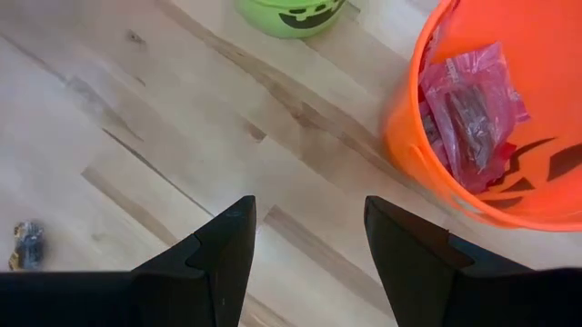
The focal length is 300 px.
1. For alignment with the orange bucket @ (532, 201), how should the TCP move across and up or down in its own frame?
right: 0.146 meters, then down: 0.034 meters
